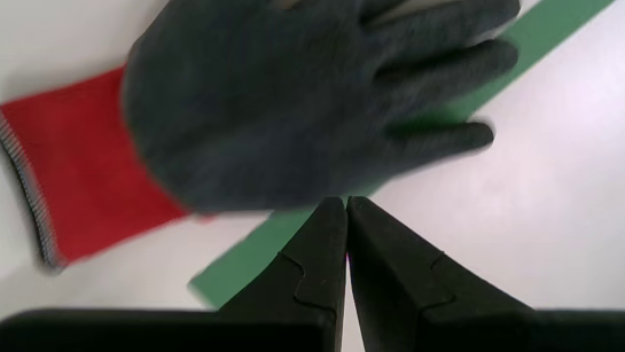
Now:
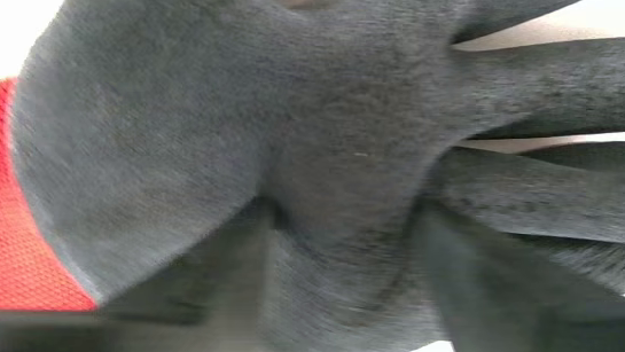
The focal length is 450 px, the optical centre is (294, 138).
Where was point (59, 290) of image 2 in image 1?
[153, 202]
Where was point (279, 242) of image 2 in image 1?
[288, 133]
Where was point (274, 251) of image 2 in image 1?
[287, 138]
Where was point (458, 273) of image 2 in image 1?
on the gripper
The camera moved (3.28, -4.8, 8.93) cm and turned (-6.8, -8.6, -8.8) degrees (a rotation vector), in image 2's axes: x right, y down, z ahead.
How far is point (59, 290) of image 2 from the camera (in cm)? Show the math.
Same point in image 1: (153, 202)
Lens distortion: small
Without the rotation = (153, 202) rotated by (6.8, 8.6, 8.8) degrees = (221, 131)
Shift in x = 221 − 59 = 162 px
Pixels from centre = 221 − 294 = -73 px
Depth = (focal length × move right − pixels from centre × move ahead) / shift = (450 × 3.28 − (-73) × 8.93) / 162 = (1476 − (-651.89)) / 162 = 2127.89 / 162 = 13.1 cm
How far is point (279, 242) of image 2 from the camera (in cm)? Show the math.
Same point in image 1: (288, 133)
Lens distortion: small
Without the rotation = (288, 133) rotated by (6.8, 8.6, 8.8) degrees = (361, 83)
Shift in y = 83 − 242 = -159 px
Pixels from centre = 83 − 138 = -55 px
Depth = (focal length × move down − pixels from centre × move ahead) / shift = (450 × (-4.8) − (-55) × 8.93) / (-159) = (-2160 − (-491.15)) / (-159) = -1668.85 / (-159) = 10.5 cm
